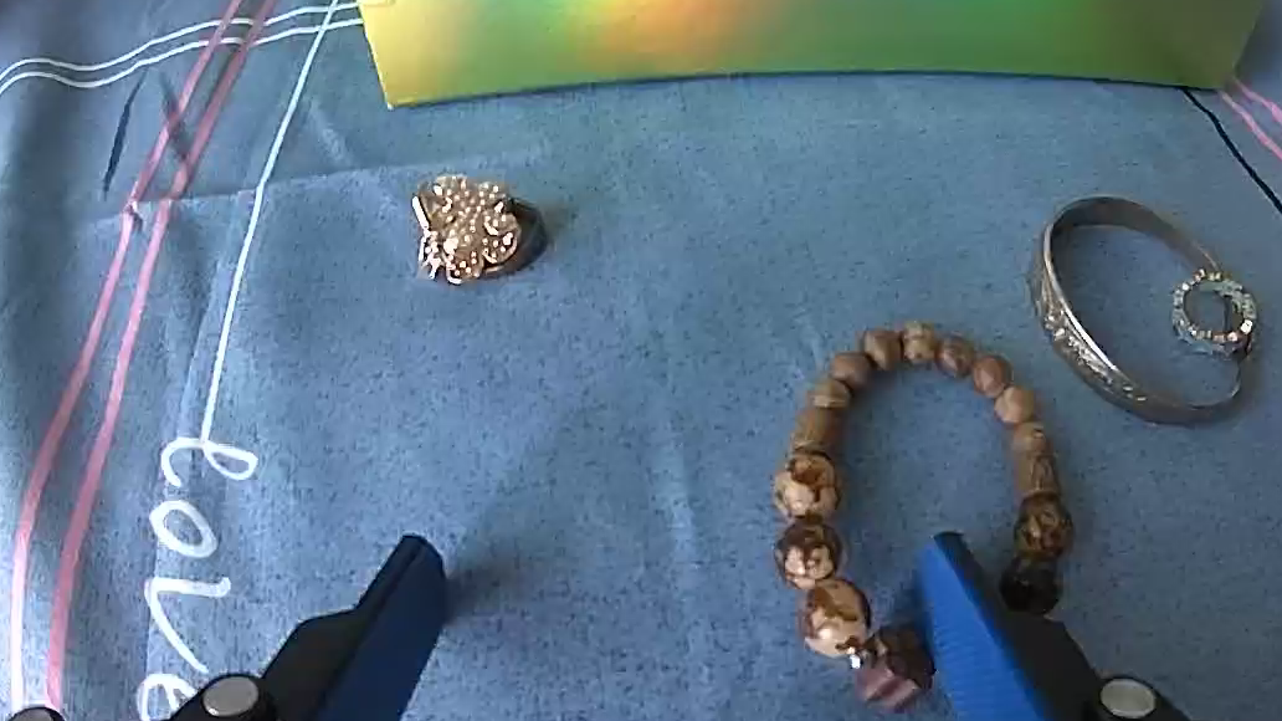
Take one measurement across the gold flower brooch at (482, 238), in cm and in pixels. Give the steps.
Real size ≈ 2.1 cm
Edges: (476, 180), (487, 279)
Apparent size = sqrt((487 - 476)^2 + (279 - 180)^2) = 100 px
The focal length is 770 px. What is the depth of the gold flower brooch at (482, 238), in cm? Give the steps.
Depth = focal length * real size / apparent size = 770 * 2.1 / 100 = 16.2 cm
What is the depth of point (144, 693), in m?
0.104
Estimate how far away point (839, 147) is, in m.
0.183
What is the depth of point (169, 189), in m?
0.180
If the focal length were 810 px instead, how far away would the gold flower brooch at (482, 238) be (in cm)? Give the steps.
Depth = focal length * real size / apparent size = 810 * 2.1 / 100 = 17.0 cm
